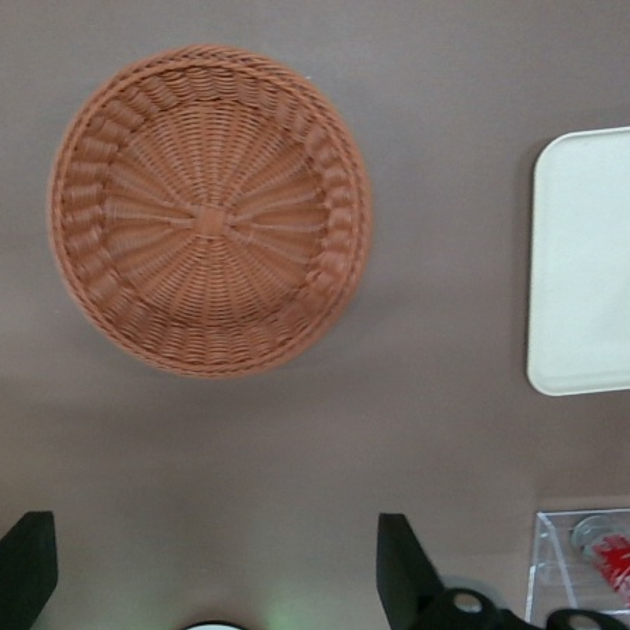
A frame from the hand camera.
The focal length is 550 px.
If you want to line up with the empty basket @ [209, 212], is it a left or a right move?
Left.

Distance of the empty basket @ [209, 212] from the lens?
21.1 inches.

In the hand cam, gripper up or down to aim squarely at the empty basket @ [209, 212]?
Up.

